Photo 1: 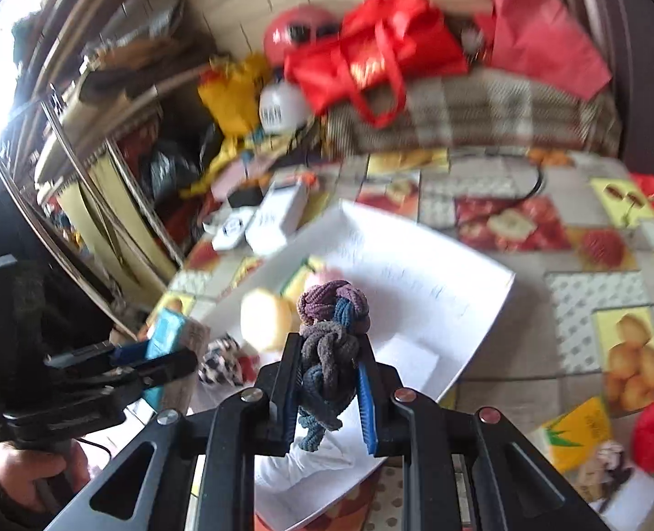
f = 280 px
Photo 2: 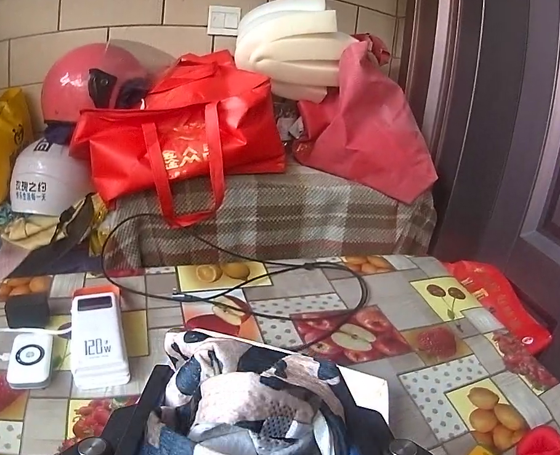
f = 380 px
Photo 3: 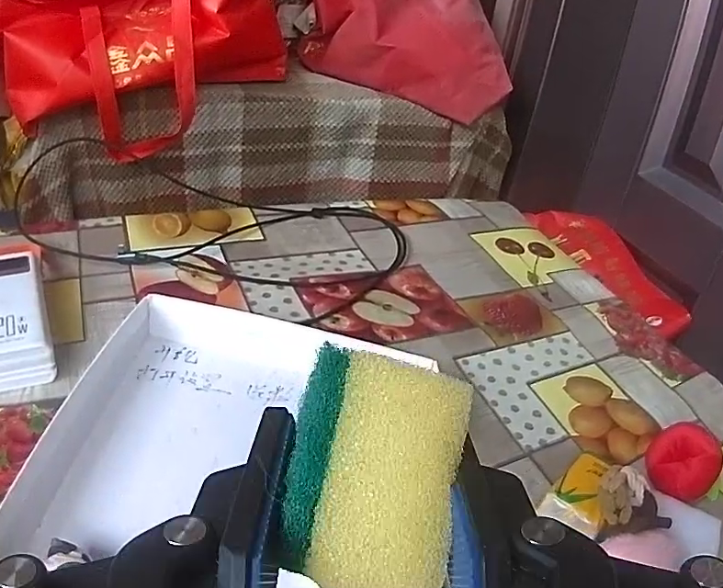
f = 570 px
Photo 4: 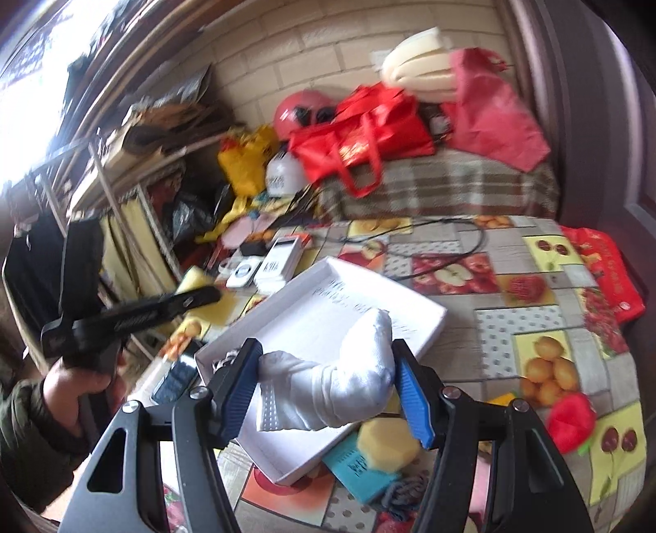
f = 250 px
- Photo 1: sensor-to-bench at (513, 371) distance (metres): 0.20
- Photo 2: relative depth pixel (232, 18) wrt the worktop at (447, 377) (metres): 0.41
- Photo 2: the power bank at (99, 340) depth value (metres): 0.40
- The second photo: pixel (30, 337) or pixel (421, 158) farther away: pixel (421, 158)
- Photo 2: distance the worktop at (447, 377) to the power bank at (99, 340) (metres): 0.47
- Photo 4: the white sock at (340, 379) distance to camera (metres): 0.10
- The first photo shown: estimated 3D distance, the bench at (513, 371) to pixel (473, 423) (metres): 0.19
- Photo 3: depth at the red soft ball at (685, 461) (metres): 0.39
